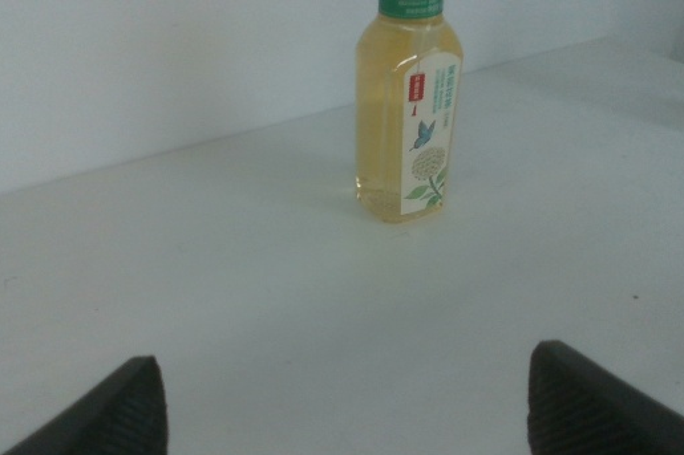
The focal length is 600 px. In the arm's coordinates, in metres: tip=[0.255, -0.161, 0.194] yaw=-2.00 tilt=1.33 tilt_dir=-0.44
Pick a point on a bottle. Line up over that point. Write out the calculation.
Bottle: at (409, 48)
Spot straight below the gripper: below the picture
Error right in the picture ≈ 0.046 m
Error up in the picture ≈ 0.289 m
Picture right, in the arm's axes = (cos(yaw), sin(yaw)) = (cos(-2.00), sin(-2.00)) = (-0.416, -0.909)
Picture up, in the arm's axes = (-sin(yaw), cos(yaw)) = (0.909, -0.416)
Move = error right × picture right + error up × picture up = 0.046 × (-0.416, -0.909) + 0.289 × (0.909, -0.416) = (0.244, -0.162) m
New position = tip + move = (0.255, -0.161) + (0.244, -0.162) = (0.499, -0.323) m
Length of the move = √(0.244² + (-0.162)²) = 0.293 m
Already lined up (within 0.02 m)? 0.293 ≥ 0.02, so no
